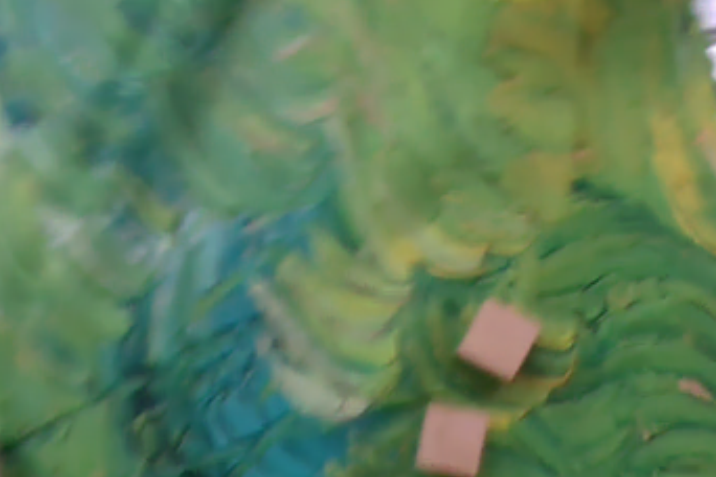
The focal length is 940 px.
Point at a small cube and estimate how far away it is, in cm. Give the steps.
Position in the image: (495, 348)
Opposite edges: (484, 370), (514, 310)
Size in pixels = √((514 − 484)² + (370 − 310)²) = 67 px
Actual size ≈ 2.2 cm
Distance from the camera = focal length × actual size / size in pixels = 940 × 2.2 / 67 = 30.9 cm
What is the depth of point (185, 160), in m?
0.327
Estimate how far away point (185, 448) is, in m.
0.322
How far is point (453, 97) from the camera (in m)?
0.332
